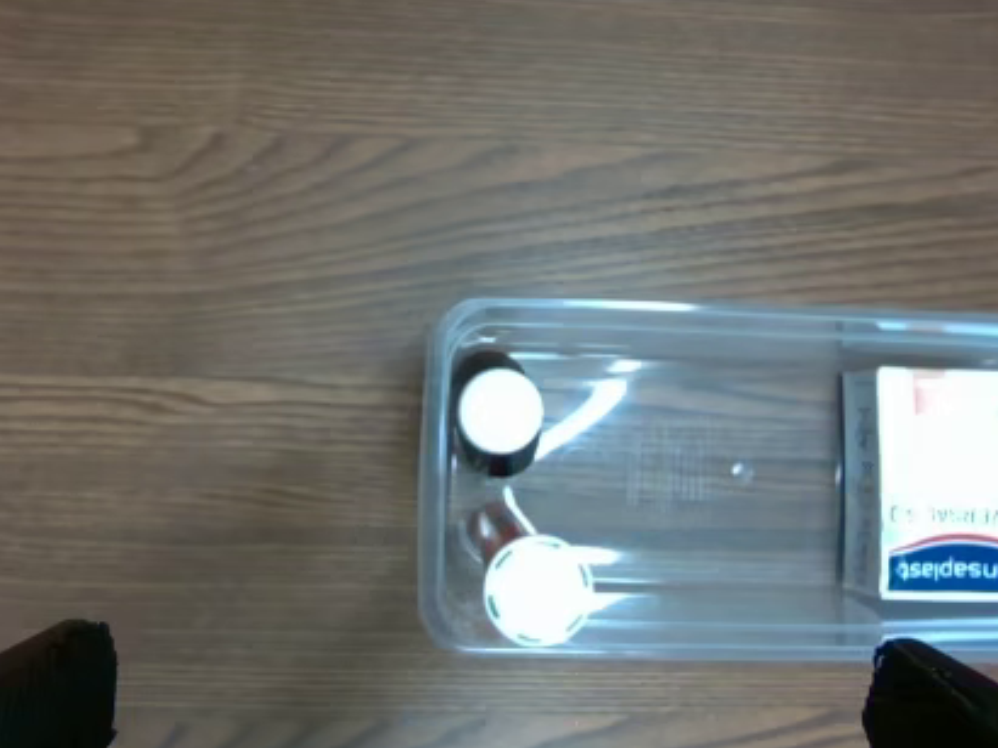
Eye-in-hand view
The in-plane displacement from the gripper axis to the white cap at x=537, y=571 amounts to 1.5 cm to the right and 8.5 cm down.
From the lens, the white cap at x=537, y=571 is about 24.3 cm away.
